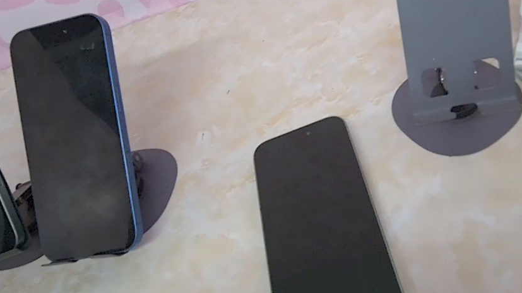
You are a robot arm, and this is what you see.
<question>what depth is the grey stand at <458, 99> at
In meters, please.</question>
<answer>about 0.25 meters</answer>
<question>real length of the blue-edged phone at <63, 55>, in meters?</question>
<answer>about 0.14 meters</answer>
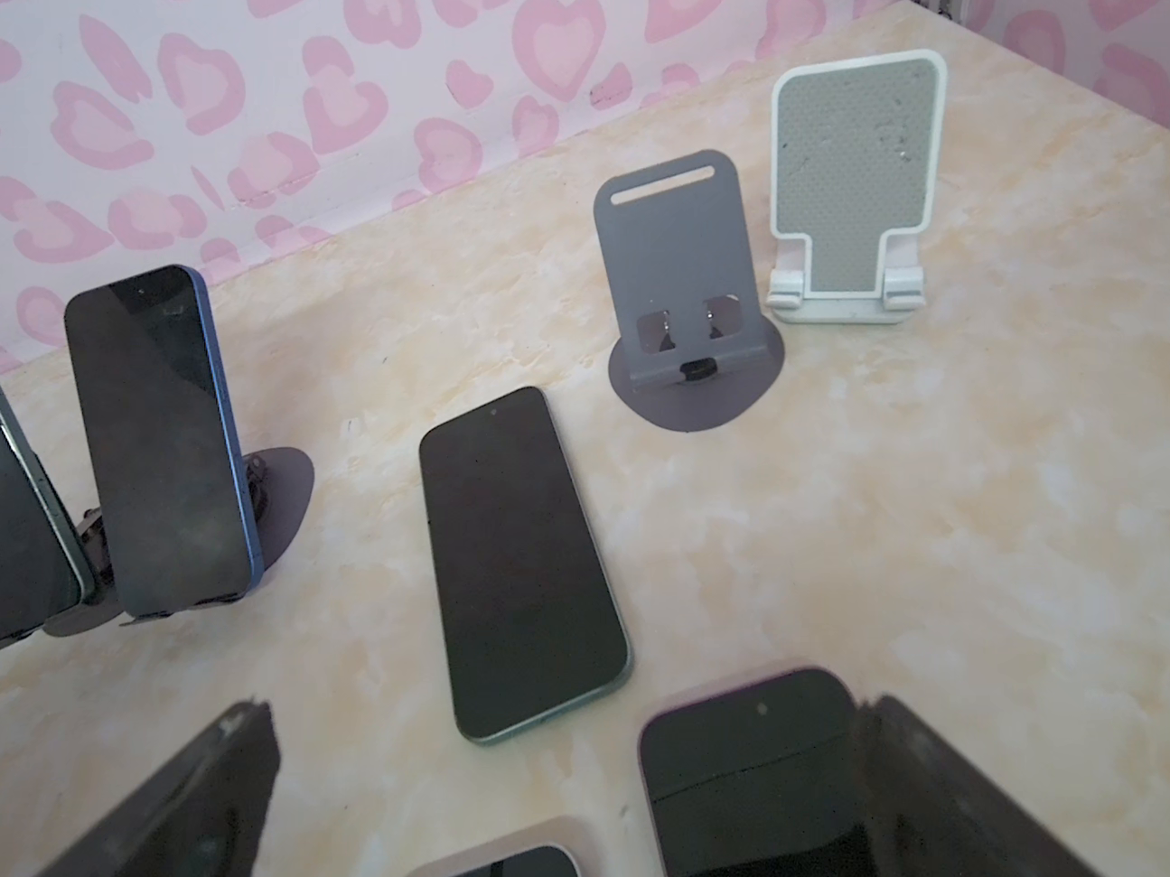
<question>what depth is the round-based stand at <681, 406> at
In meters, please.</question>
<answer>about 0.29 meters</answer>
